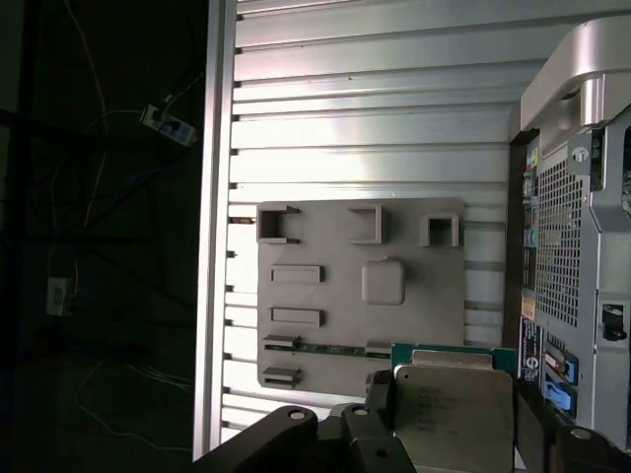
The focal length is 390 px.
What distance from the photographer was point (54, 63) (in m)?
1.43

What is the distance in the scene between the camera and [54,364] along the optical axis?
1.40 meters

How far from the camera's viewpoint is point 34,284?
1430mm

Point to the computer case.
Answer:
[577,247]

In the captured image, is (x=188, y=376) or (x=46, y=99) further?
(x=46, y=99)

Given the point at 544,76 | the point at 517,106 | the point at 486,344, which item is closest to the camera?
the point at 544,76

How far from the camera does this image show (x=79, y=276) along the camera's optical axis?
138.1cm

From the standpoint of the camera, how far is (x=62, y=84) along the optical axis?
1415 millimetres

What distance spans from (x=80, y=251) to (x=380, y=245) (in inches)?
52.48

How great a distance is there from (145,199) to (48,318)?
58.6 centimetres

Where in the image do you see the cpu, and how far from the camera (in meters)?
[454,419], 0.126 meters

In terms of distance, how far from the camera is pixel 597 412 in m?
0.21

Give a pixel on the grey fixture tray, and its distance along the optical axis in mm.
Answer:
(325,237), 411 mm

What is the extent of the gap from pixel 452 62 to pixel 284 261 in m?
0.26

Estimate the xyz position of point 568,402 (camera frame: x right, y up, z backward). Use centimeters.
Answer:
(15.9, -9.9, -24.1)

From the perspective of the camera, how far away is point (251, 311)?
0.44m

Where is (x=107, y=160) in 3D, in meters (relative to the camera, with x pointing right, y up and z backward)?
(-0.720, 0.294, -1.359)

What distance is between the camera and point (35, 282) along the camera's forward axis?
142.8cm

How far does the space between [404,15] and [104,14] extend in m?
1.41

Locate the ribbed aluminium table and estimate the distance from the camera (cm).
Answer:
(375,118), 40.7 cm

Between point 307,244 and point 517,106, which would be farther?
point 307,244
